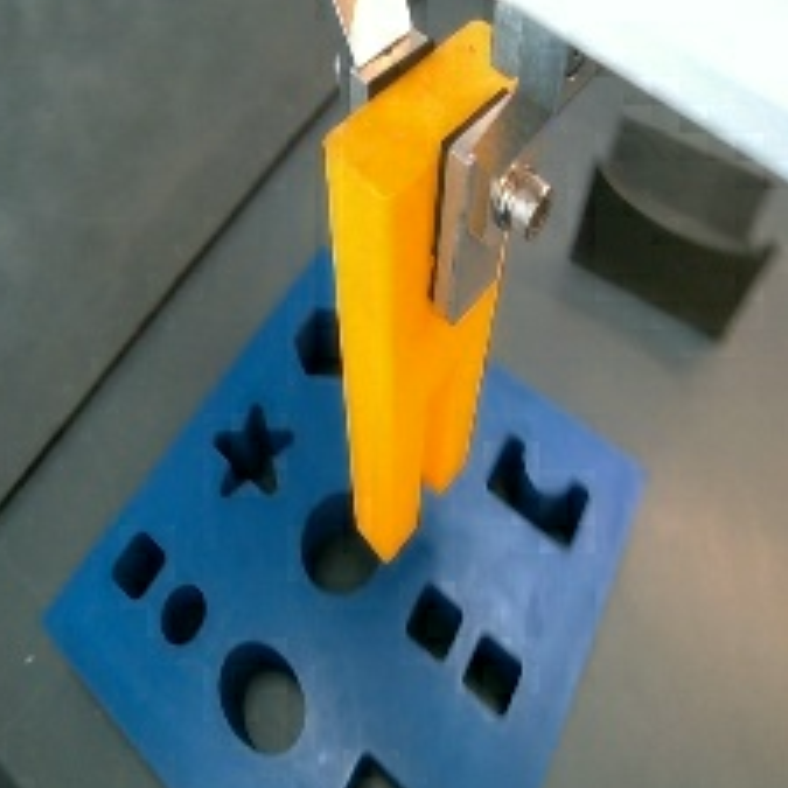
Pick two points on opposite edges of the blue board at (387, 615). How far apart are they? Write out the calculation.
Physical size ≈ 22.7 cm
Edges: (163, 462), (559, 734)
Size in pixels = √((559 − 163)² + (734 − 462)²) = 480 px
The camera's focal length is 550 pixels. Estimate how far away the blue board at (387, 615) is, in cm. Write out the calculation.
Depth = focal length × physical size ÷ size in pixels = 550 × 22.7 ÷ 480 = 26.0 cm
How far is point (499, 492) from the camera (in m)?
0.333
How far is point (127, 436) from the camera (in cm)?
37.0
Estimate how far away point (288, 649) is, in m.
0.262
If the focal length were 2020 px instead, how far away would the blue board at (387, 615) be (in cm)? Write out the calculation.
Depth = focal length × physical size ÷ size in pixels = 2020 × 22.7 ÷ 480 = 95.5 cm
